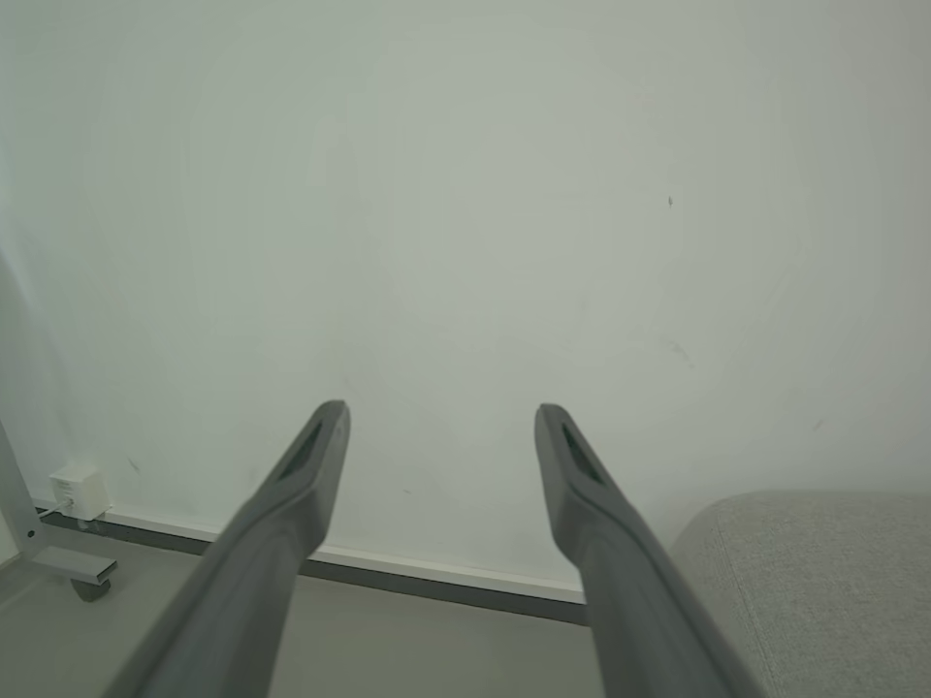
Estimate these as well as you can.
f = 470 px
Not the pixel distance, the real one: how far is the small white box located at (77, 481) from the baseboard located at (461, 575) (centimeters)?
Approx. 74.8 centimeters
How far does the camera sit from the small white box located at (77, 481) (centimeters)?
Approx. 88.4 centimeters
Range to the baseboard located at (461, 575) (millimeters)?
Approx. 743 millimeters
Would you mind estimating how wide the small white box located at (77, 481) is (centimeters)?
Approx. 9.9 centimeters
